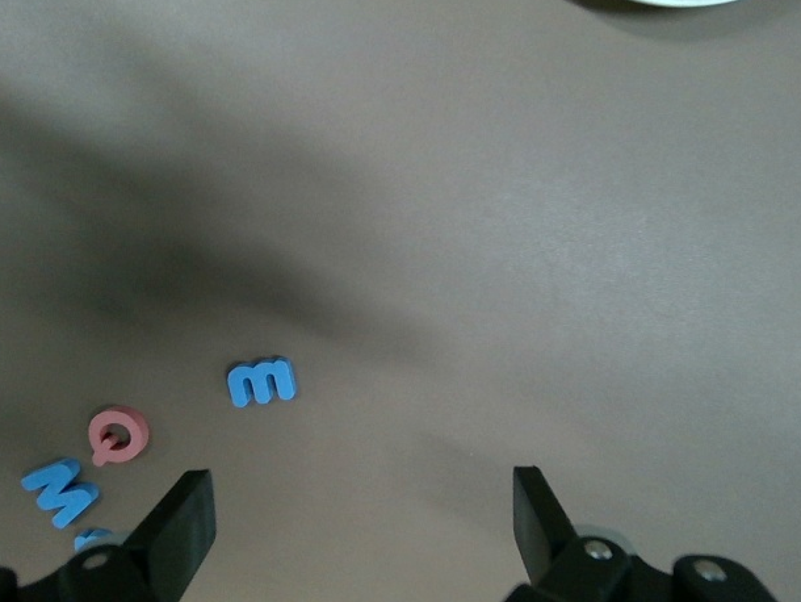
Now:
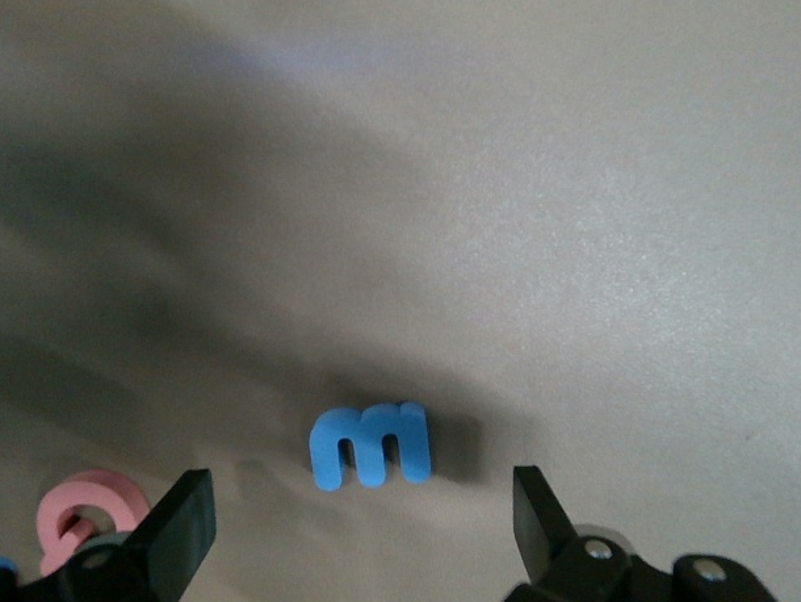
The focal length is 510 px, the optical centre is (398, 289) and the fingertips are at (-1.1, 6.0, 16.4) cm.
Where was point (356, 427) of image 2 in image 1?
[252, 371]
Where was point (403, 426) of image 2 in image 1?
[276, 369]
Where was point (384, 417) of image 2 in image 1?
[266, 365]
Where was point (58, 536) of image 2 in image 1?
[101, 442]
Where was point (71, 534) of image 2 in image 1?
[108, 440]
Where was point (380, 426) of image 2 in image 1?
[264, 370]
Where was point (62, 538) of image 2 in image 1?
[103, 442]
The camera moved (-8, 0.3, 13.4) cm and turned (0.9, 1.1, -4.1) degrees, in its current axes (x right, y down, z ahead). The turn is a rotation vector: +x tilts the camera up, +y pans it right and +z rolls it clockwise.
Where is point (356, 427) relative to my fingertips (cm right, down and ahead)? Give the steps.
Same point in image 1: (252, 371)
Lens distortion: small
Corrected for the turn = (252, 371) rotated by (-0.9, -1.1, 4.1) degrees = (235, 369)
Shift in x = 235 − 356 = -121 px
Pixels from centre = 235 − 398 = -163 px
Depth = (focal length × move right − pixels from centre × move ahead) / shift = (510 × (-8) − (-163) × 13.4) / (-121) = (-4080 − (-2184.2)) / (-121) = -1895.8 / (-121) = 15.7 cm
Right of the camera = (x − centre x) × depth / focal length = (356 − 398) × 15.7 / 510 = -1.3 cm
Down from the camera = (y − centre y) × depth / focal length = (427 − 289) × 15.7 / 510 = 4.2 cm
Offset = (right, down, depth) − fingertips = (-1.3, 4.2, 15.7) − (-1.1, 6.0, 16.4) = (-0.2, -1.8, -0.7) cm
Between the fingers? maybe
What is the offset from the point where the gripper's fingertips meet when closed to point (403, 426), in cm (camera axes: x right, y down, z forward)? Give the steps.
Same point in image 1: (276, 369)
Lens distortion: small
Corrected for the turn = (276, 369) rotated by (-0.9, -1.1, 4.1) degrees = (260, 368)
Shift in x = 260 − 403 = -143 px
Pixels from centre = 260 − 398 = -138 px
Depth = (focal length × move right − pixels from centre × move ahead) / shift = (510 × (-8) − (-138) × 13.4) / (-143) = (-4080 − (-1849.2)) / (-143) = -2230.8 / (-143) = 15.6 cm
Right of the camera = (x − centre x) × depth / focal length = (403 − 398) × 15.6 / 510 = 0.2 cm
Down from the camera = (y − centre y) × depth / focal length = (426 − 289) × 15.6 / 510 = 4.2 cm
Offset = (right, down, depth) − fingertips = (0.2, 4.2, 15.6) − (-1.1, 6.0, 16.4) = (1.3, -1.8, -0.8) cm
Between the fingers? no
